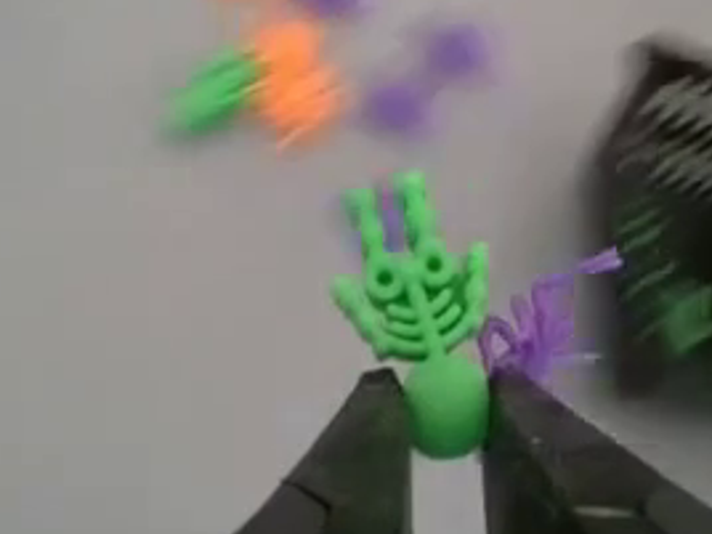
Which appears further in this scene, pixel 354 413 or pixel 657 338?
pixel 657 338

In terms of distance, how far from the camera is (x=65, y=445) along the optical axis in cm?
20.7

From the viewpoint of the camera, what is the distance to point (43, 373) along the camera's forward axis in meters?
0.213

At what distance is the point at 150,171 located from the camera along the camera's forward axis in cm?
24.6

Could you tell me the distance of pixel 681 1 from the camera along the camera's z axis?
14.35 inches

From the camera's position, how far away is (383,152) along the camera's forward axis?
0.908ft

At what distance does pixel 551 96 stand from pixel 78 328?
0.186 m

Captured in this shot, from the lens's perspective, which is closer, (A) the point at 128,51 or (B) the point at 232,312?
(B) the point at 232,312

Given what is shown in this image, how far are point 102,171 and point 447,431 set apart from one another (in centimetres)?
16.9

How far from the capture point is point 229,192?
0.826ft

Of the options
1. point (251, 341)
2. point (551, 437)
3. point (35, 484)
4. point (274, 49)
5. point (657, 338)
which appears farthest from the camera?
point (274, 49)

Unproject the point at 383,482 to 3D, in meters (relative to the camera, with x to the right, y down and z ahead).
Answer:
(0.002, 0.019, 0.075)

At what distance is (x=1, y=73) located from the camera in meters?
0.244

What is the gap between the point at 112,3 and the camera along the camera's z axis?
267mm

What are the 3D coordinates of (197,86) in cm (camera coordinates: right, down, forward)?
(-4.7, -5.4, 25.8)

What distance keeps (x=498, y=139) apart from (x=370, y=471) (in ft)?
0.764

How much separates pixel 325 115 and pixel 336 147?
0.038ft
